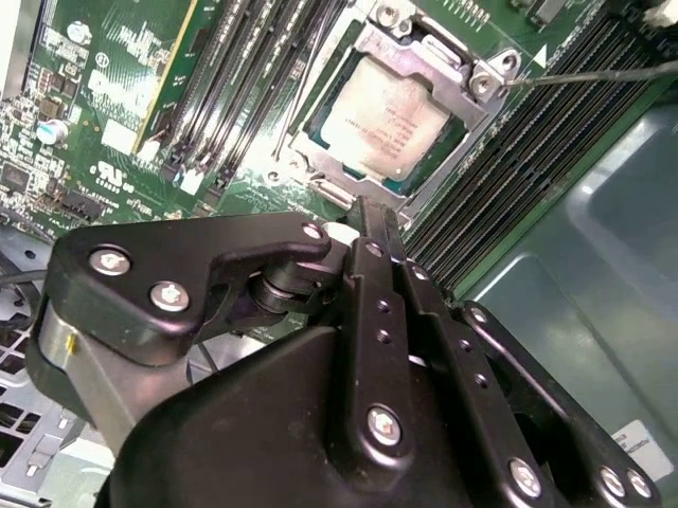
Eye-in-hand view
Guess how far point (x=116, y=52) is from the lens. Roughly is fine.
About 17 centimeters
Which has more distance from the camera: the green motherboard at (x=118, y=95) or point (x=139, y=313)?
The green motherboard at (x=118, y=95)
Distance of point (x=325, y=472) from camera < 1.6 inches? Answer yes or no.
No
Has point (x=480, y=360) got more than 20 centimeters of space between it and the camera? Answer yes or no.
No
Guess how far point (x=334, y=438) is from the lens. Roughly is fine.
About 6 centimeters
